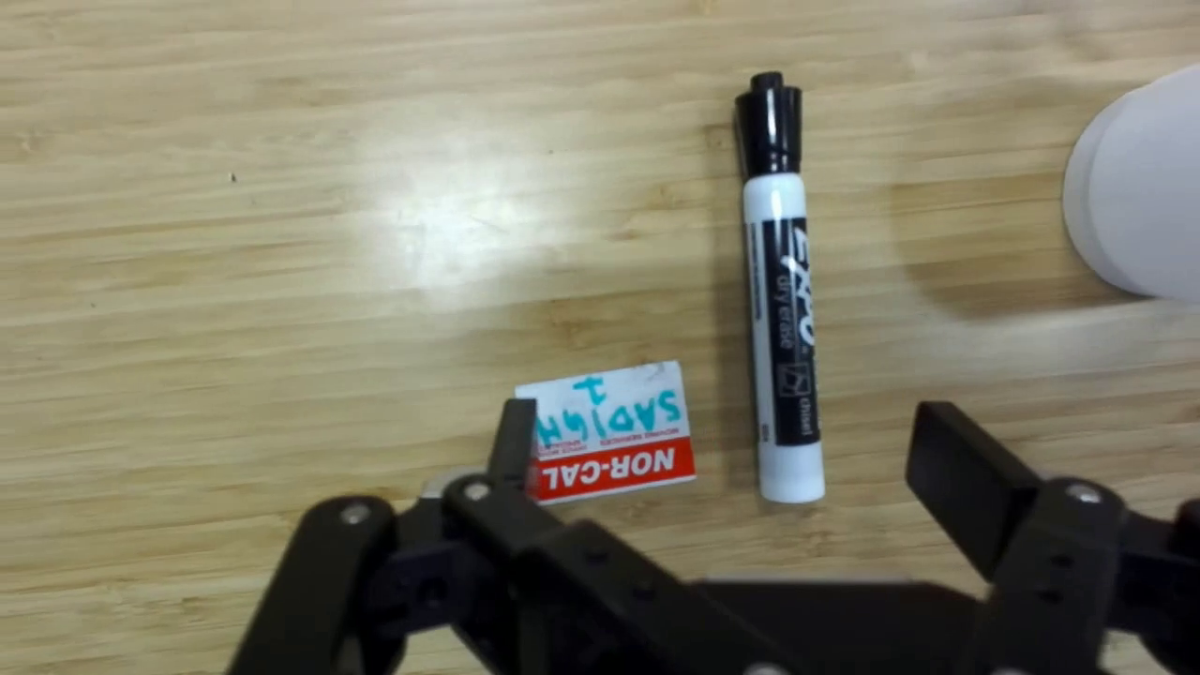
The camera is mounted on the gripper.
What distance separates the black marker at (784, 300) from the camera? 19 cm
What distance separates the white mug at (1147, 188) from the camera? 18 cm
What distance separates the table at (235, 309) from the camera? 20 cm
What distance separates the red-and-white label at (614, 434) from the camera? 21 cm
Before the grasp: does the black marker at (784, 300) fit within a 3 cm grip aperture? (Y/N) Y
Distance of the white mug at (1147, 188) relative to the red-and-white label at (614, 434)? 16 cm
